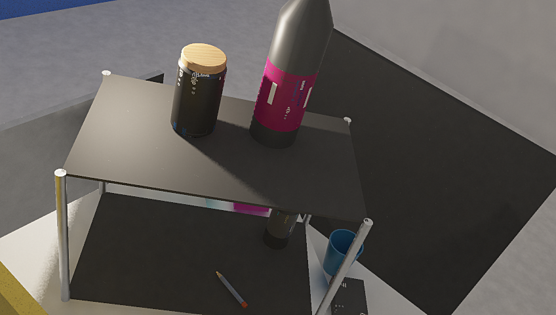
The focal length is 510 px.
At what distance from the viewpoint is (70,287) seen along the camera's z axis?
959mm

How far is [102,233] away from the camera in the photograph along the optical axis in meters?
1.070

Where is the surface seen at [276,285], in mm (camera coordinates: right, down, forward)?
(-3, 271, 1076)

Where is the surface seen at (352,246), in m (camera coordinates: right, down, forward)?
(0.125, 0.150, 0.857)

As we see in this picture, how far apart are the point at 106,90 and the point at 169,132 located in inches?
6.07

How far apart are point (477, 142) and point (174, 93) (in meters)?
0.803

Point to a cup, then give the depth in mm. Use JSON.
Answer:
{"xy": [341, 245], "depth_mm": 1155}

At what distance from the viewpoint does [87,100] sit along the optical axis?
121.7cm

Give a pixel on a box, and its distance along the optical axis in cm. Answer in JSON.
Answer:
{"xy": [349, 298], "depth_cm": 106.8}

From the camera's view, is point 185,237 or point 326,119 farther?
point 185,237

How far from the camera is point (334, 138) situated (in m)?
0.975

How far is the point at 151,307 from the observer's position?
0.970 m

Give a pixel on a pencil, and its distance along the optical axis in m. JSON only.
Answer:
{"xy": [232, 290], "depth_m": 1.030}

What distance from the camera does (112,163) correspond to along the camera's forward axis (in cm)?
78.4

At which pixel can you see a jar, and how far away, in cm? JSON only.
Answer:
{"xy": [198, 90], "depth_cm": 80.7}

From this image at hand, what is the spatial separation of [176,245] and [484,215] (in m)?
0.807

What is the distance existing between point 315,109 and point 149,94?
713 mm

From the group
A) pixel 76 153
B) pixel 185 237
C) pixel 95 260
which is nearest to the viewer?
pixel 76 153

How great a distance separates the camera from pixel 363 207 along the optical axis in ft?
2.778

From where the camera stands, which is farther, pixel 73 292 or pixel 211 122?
pixel 73 292

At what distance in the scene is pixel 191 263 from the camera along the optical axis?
3.499 feet
